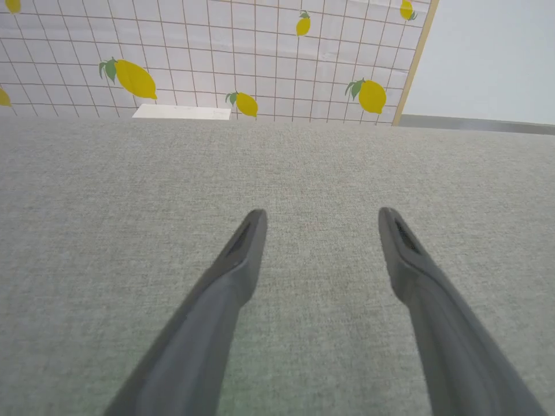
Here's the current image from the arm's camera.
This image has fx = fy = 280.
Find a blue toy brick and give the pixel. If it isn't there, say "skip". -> skip
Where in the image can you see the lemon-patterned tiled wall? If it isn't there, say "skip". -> [174, 58]
